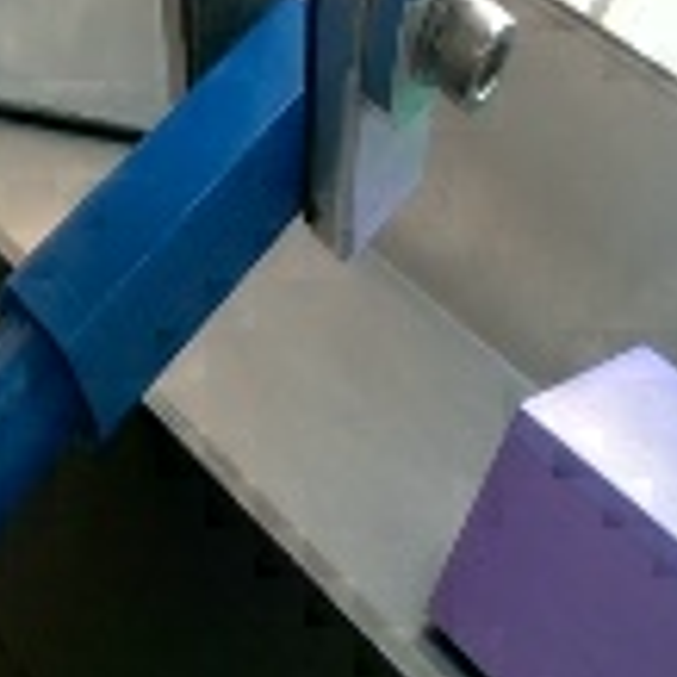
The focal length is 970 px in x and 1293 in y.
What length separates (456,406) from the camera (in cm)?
43.7

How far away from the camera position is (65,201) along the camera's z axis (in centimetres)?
35.9

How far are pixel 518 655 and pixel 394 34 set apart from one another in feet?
0.529

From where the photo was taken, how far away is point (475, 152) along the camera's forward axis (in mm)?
564

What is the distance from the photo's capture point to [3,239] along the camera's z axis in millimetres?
161

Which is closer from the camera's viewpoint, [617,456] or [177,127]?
[177,127]

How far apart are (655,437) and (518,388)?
0.214 m

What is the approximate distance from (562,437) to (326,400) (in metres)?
0.124

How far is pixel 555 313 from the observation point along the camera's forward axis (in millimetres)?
543

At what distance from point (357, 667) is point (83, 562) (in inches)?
1.83

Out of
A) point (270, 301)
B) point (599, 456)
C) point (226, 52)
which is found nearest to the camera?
point (226, 52)

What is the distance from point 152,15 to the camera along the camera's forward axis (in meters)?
0.499

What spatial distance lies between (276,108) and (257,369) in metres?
0.207

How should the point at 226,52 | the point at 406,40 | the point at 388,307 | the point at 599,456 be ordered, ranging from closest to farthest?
1. the point at 406,40
2. the point at 226,52
3. the point at 599,456
4. the point at 388,307

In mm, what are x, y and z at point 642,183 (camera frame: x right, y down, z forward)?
(161, -62, 536)

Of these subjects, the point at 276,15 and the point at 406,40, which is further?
the point at 276,15

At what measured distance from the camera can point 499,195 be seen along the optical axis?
1.828ft

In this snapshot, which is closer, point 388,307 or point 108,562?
point 108,562

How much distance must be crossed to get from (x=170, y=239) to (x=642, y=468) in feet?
0.583

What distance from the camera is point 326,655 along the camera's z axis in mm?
133

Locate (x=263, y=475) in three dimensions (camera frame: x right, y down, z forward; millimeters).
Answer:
(-22, 30, 280)

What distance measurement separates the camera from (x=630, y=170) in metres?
0.538

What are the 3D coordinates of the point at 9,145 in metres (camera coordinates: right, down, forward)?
(-0.129, -0.057, 0.368)
